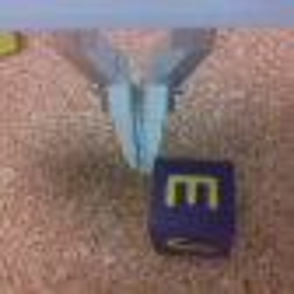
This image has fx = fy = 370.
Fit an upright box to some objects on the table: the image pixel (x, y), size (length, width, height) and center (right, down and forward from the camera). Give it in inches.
- purple letter cube: [190, 201]; [1.4, 1.4, 1.3]; [0.8, 1.2, 6.7] in

